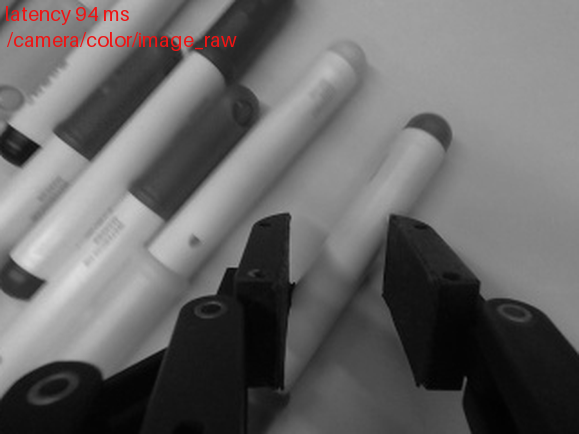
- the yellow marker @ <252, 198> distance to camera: 0.117 m
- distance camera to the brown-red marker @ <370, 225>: 0.112 m
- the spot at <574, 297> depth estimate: 0.112 m
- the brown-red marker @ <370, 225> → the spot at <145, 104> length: 0.079 m
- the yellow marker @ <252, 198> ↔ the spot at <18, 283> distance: 0.071 m
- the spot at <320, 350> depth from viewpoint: 0.114 m
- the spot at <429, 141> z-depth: 0.117 m
